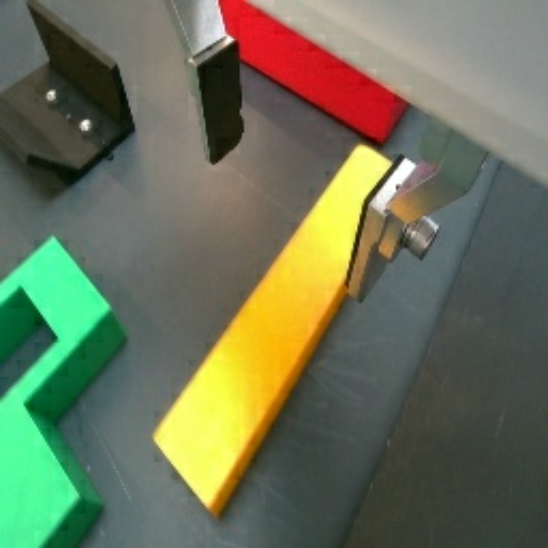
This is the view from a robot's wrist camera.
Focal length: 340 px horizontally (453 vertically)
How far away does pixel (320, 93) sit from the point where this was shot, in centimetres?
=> 30.2 centimetres
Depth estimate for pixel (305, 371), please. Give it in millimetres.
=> 209 millimetres
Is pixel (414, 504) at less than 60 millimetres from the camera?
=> no
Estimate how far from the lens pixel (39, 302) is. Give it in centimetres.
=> 19.1 centimetres
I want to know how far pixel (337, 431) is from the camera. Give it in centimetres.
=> 19.4 centimetres
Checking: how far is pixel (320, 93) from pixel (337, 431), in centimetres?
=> 22.0 centimetres
